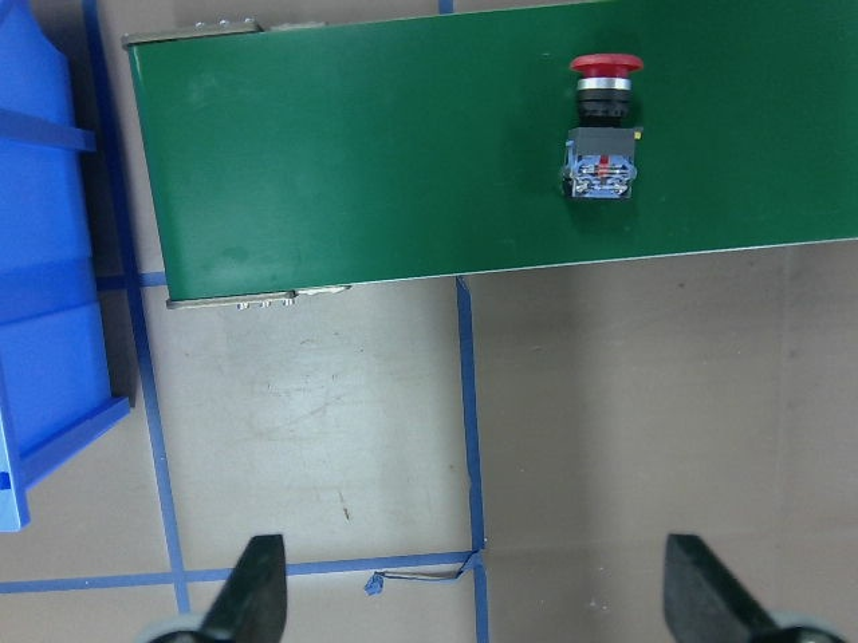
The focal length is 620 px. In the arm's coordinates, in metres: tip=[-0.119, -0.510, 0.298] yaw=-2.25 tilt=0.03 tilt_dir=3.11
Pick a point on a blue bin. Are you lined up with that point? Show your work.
Blue bin: pixel (58, 405)
Going straight down, the gripper lands at: (444, 344)
Error right in the image: about -0.247 m
Error up in the image: about -0.019 m
Image right, in the arm's axes = (cos(yaw), sin(yaw)) = (cos(-2.25), sin(-2.25)) = (-0.628, -0.778)
Image up, in the arm's axes = (-sin(yaw), cos(yaw)) = (0.778, -0.628)
Move = error right * image right + error up * image up = -0.247 * (-0.628, -0.778) + (-0.019) * (0.778, -0.628) = (0.140, 0.204) m
Target = tip + move = (-0.119, -0.510) + (0.140, 0.204) = (0.021, -0.306) m
Distance to move = sqrt(0.140^2 + 0.204^2) = 0.247 m
Lined up (within 0.02 m)? 0.247 >= 0.02, so no
